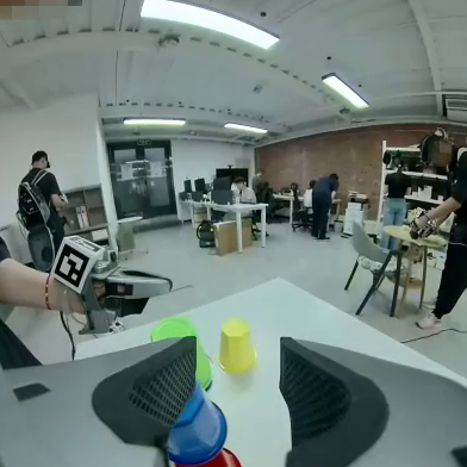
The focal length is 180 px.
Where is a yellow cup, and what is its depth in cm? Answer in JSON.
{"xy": [237, 347], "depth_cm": 26.8}
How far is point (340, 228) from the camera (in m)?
3.916
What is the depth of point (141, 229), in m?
4.796
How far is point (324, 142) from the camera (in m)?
4.016
